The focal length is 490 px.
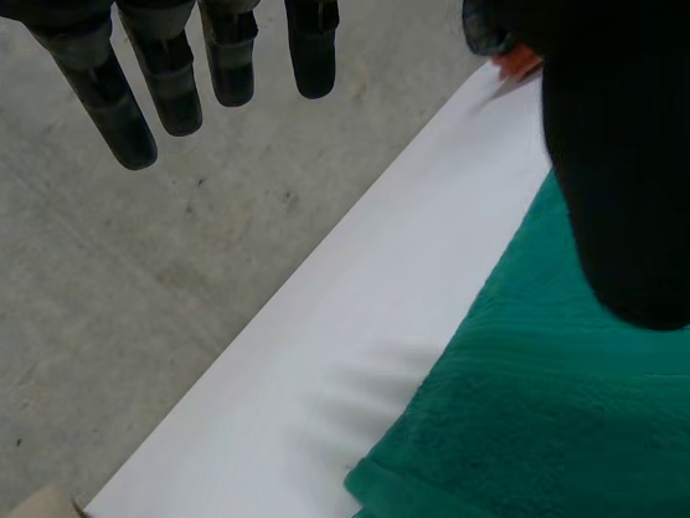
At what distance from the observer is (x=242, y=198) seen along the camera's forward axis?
0.634m

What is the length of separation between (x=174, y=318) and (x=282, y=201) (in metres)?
0.209

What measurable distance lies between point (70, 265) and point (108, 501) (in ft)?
0.828

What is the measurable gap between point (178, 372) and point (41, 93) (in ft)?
1.145

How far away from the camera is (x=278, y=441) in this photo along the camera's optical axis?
1.038 feet

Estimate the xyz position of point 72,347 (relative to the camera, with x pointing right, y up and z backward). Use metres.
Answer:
(-0.300, -0.097, -0.520)

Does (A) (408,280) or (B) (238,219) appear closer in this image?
(A) (408,280)

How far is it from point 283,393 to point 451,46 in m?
0.700

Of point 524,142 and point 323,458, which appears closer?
point 323,458

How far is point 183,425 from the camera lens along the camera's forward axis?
48.4 centimetres

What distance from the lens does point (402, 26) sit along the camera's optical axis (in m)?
0.795

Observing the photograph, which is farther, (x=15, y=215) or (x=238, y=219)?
(x=238, y=219)

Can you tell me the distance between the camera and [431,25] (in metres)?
0.825

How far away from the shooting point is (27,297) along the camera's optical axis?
1.653 feet

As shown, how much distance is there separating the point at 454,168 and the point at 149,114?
14.41 inches

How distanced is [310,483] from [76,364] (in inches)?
15.03

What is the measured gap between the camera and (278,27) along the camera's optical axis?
0.683 metres

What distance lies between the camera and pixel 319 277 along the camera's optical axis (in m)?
0.542

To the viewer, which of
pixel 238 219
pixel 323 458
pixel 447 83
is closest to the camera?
pixel 323 458

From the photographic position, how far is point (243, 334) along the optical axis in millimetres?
592

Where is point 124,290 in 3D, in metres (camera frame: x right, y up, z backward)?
(-0.255, -0.036, -0.553)

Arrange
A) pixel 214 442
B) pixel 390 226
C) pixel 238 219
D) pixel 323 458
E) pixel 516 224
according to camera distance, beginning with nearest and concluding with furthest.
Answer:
pixel 323 458 < pixel 516 224 < pixel 214 442 < pixel 390 226 < pixel 238 219

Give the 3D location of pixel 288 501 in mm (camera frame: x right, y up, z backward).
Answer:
(-31, -132, -259)
